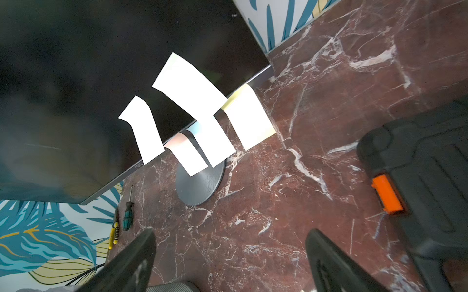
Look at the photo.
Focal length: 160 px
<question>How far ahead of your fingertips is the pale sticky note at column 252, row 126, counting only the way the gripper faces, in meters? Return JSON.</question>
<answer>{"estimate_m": 0.150}</answer>
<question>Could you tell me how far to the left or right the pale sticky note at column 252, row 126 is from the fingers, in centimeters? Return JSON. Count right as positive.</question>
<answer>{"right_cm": 2.9}</answer>
